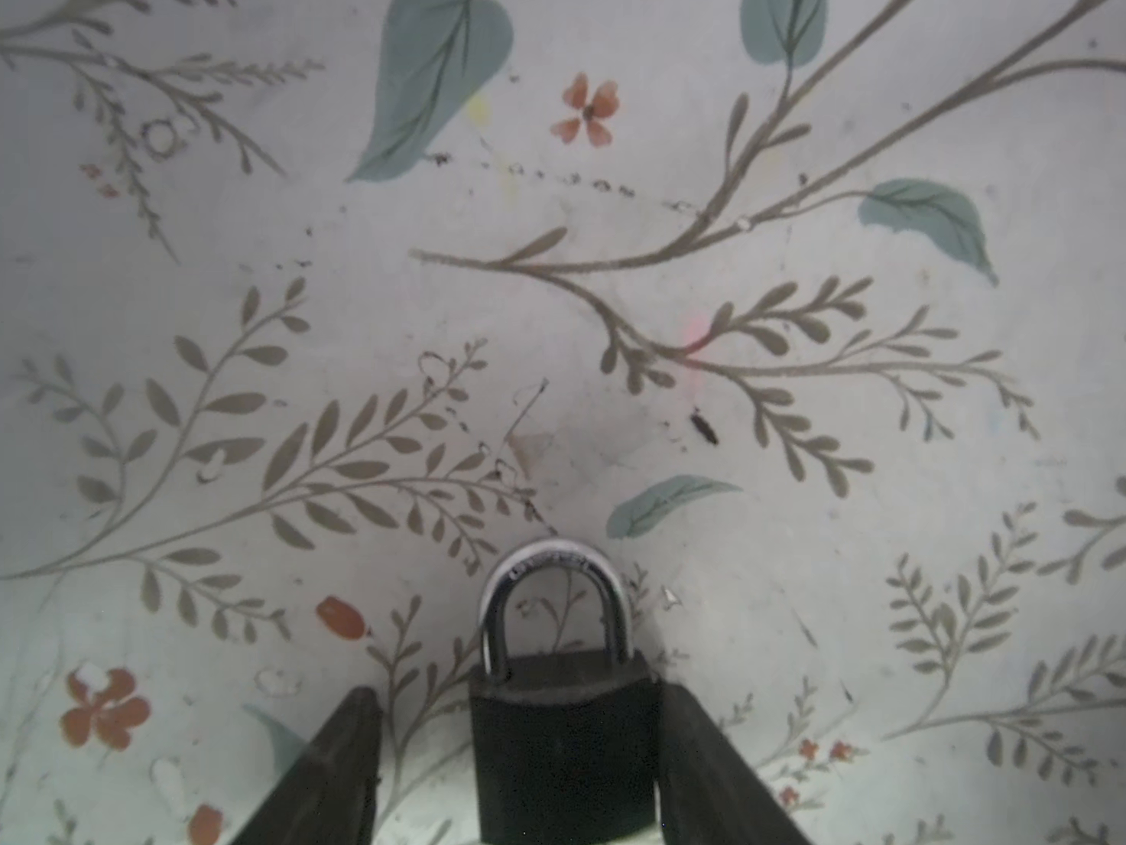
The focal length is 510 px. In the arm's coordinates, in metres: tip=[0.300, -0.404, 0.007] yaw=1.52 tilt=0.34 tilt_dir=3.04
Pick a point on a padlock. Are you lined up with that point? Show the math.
Padlock: at (559, 755)
Spot straight below the gripper: (519, 718)
Offset right in the picture ≈ 0.006 m
Offset up in the picture ≈ -0.001 m
Picture right, in the arm's axes = (cos(yaw), sin(yaw)) = (cos(1.52), sin(1.52)) = (0.051, 0.999)
Picture up, in the arm's axes = (-sin(yaw), cos(yaw)) = (-0.999, 0.051)
Move = offset right × picture right + offset up × picture up = 0.006 × (0.051, 0.999) + (-0.001) × (-0.999, 0.051) = (0.001, 0.006) m
New position = tip + move = (0.300, -0.404) + (0.001, 0.006) = (0.301, -0.398) m
Distance to move = √(0.001² + 0.006²) = 0.006 m
Lined up (within 0.02 m)? 0.006 < 0.02, so yes
